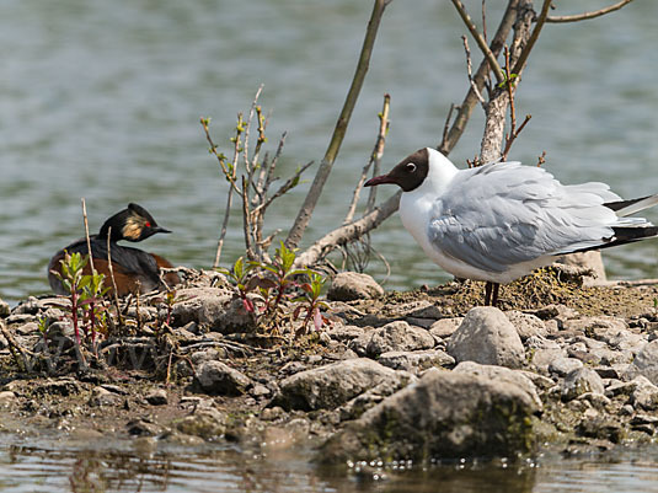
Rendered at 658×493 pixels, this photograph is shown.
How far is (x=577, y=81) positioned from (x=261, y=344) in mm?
28379

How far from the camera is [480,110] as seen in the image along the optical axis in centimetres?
3355

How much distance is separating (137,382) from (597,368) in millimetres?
2480

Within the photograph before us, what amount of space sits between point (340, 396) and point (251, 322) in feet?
6.21

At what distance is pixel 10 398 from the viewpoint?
11.6 m

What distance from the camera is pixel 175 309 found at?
13.4m

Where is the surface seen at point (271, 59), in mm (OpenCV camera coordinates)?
(-1119, -3619, 43224)

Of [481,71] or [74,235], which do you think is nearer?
[481,71]

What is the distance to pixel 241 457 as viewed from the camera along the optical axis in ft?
33.3

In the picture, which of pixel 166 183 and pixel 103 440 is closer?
pixel 103 440

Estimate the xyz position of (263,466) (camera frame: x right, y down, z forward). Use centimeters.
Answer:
(-29, 98, 990)

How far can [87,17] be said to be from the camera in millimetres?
50276

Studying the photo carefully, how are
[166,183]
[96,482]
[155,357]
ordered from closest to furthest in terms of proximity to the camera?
[96,482], [155,357], [166,183]

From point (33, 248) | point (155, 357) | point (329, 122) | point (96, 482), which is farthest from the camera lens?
point (329, 122)

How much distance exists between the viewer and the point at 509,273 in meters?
13.7

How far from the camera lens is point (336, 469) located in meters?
9.87

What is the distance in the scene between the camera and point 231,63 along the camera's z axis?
4223 centimetres

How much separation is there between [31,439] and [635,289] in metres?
6.86

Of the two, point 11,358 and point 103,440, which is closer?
point 103,440

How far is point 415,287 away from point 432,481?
32.1ft

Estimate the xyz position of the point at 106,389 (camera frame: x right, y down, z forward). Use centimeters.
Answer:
(-117, 75, 1174)

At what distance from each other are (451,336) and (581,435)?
1.71 metres

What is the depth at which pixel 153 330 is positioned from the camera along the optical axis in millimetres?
12849
